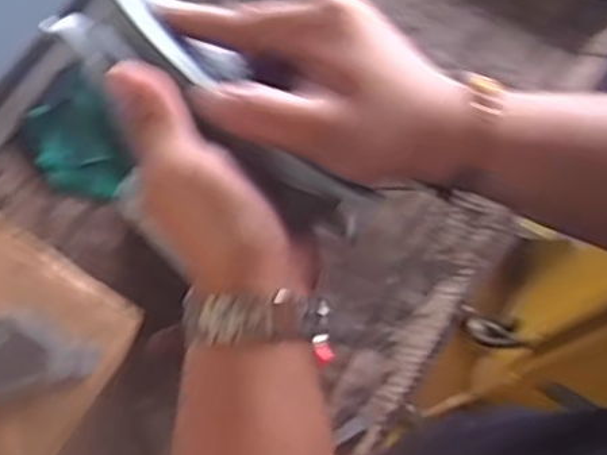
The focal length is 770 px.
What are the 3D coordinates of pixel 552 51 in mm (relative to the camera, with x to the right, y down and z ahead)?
(237, -169, 807)

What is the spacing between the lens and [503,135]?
374 millimetres

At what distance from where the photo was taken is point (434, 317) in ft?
2.21

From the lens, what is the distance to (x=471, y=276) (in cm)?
69.0

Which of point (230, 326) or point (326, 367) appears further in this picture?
point (326, 367)

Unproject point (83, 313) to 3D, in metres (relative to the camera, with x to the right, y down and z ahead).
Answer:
(-0.167, 0.066, 0.565)

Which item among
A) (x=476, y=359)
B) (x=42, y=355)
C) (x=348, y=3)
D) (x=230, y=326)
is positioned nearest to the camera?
(x=230, y=326)

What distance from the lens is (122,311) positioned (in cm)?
57.2

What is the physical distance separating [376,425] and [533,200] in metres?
0.29

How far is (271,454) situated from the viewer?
0.33 m

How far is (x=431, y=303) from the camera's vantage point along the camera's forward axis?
2.249 feet

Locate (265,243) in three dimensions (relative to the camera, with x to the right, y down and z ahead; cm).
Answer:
(-1.7, 0.7, 34.1)

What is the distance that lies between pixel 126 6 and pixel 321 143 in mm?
120

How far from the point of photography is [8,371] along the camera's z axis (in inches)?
20.03

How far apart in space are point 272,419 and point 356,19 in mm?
182

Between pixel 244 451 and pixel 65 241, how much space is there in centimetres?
40.0

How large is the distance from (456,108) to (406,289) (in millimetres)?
350

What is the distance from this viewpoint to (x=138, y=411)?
0.60 metres

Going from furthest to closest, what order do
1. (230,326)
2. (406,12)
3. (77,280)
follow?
(406,12), (77,280), (230,326)

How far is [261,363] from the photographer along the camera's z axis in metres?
0.33

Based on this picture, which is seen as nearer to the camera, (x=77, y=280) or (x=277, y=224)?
(x=277, y=224)

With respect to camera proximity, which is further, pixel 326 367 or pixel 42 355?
pixel 326 367
